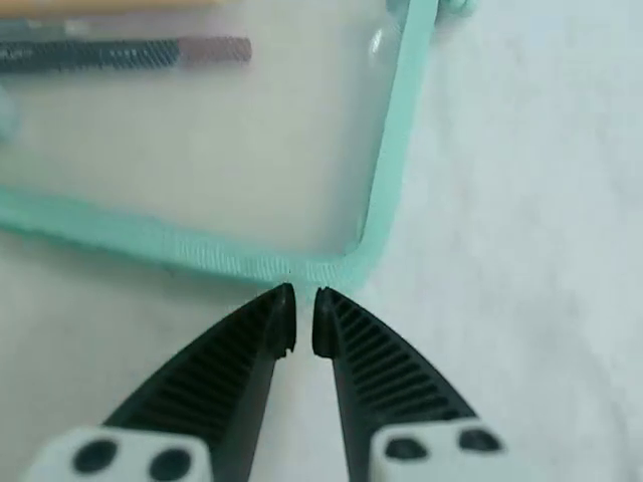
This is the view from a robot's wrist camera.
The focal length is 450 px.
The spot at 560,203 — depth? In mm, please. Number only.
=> 194
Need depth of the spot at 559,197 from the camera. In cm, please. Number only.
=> 19.5
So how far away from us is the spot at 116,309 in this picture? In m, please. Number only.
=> 0.163
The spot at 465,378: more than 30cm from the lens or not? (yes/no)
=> no
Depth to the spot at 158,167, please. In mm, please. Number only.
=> 179
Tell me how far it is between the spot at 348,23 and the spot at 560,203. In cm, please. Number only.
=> 12.1
